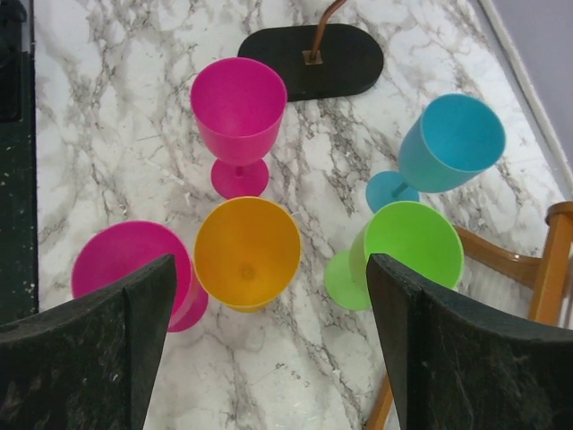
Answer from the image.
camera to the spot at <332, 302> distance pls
42.4 cm
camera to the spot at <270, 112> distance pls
34.6 cm
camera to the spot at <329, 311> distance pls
42.1 cm
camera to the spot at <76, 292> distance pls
24.5 cm
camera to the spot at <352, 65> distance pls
51.6 cm
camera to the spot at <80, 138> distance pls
45.2 cm
